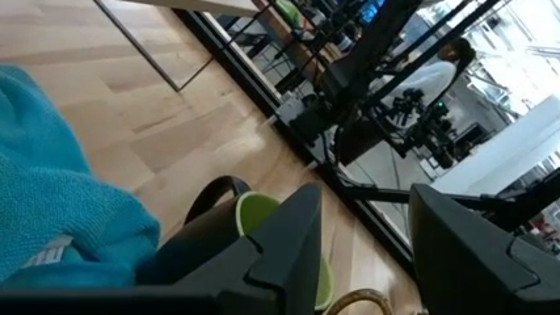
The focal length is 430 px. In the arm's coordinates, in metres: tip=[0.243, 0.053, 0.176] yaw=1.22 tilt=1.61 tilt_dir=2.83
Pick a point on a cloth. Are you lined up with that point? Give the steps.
Cloth: pixel (1, 193)
Where the gripper would land if lowered straight down: below the image
Offset right in the image ≈ -0.089 m
Offset up in the image ≈ 0.097 m
Image right, in the arm's axes = (cos(yaw), sin(yaw)) = (cos(1.22), sin(1.22)) = (0.344, 0.939)
Image up, in the arm's axes = (-sin(yaw), cos(yaw)) = (-0.939, 0.344)
Move = offset right × image right + offset up × image up = -0.089 × (0.344, 0.939) + 0.097 × (-0.939, 0.344) = (-0.122, -0.050) m
New position = tip + move = (0.243, 0.053) + (-0.122, -0.050) = (0.121, 0.003) m
Distance to move = √((-0.122)² + (-0.050)²) = 0.132 m
Lined up (within 0.02 m)? 0.132 ≥ 0.02, so no
